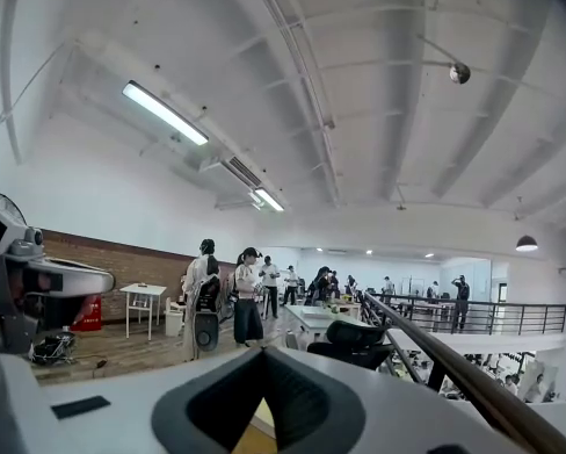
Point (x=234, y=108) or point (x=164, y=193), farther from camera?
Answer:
point (x=164, y=193)
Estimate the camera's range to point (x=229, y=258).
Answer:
4.33 meters
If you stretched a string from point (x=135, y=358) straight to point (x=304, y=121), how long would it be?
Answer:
3.61 meters
